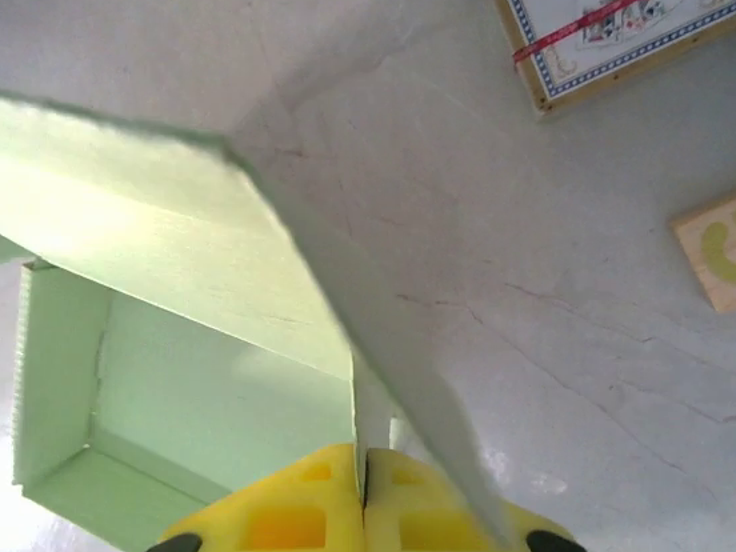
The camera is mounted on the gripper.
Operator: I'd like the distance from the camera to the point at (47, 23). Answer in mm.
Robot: That's 222 mm.
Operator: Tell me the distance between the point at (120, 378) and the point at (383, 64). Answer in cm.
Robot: roughly 17.9 cm
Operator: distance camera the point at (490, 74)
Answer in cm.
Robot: It's 17.4 cm away.
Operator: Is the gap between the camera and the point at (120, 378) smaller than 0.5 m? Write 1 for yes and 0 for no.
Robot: 1
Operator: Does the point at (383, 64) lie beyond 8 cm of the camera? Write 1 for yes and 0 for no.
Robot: 1
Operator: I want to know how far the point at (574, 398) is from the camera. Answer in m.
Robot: Somewhere near 0.183 m.
